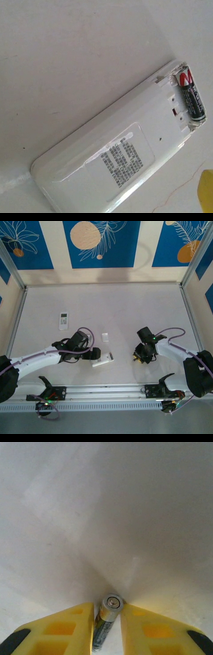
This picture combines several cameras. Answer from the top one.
What lateral offset separates the remote at [116, 161] from the gripper's fingertips?
right by 16 millimetres

The gripper must shift which way to line up with the loaded battery at [191, 98], left or right?
right

how far forward must the claw go to be level with the loaded battery at [191, 98]
roughly 80 millimetres

How far in front of the tool tip does the remote at [116, 161] sit along the gripper's pointing direction, ignoring sideways offset?
roughly 40 millimetres

